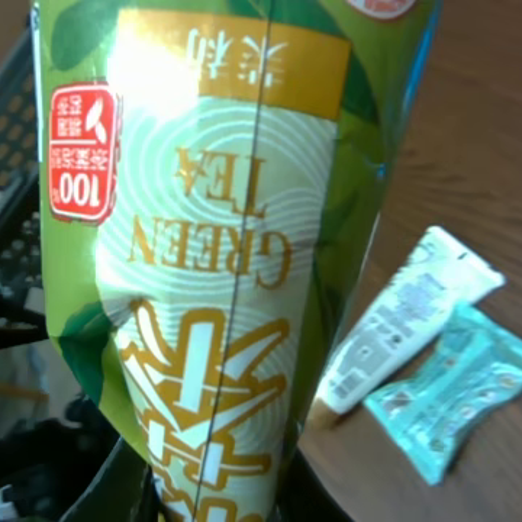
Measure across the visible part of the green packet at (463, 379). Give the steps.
Real size: about 13.0 cm
Endpoints: (395, 443), (512, 334)
Size in the image = sqrt((512 - 395)^2 + (443 - 334)^2) = 160 px
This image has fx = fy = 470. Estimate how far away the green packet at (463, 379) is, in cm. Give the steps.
Depth = focal length * real size / size in the image = 470 * 13.0 / 160 = 38.2 cm
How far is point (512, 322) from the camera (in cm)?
39.3
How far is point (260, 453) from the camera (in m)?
0.07
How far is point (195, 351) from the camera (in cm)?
6.2
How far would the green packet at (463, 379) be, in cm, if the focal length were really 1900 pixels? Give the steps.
Depth = focal length * real size / size in the image = 1900 * 13.0 / 160 = 154.4 cm
